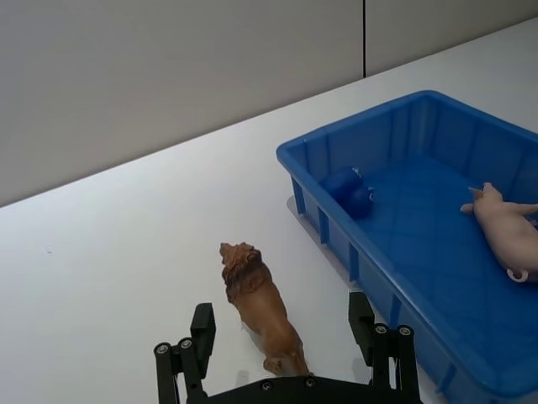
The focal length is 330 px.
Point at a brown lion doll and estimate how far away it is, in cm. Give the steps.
Pixel: (259, 307)
Opposite edges: (241, 319), (282, 301)
Size in pixels = sqrt((282 - 241)**2 + (319 - 301)**2) = 45 px
Physical size ~ 2.8 cm
Distance = focal length * physical size / size in pixels = 330 * 2.8 / 45 = 20.5 cm
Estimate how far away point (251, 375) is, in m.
0.23
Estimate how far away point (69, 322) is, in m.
0.28
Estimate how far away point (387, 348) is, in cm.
14.6
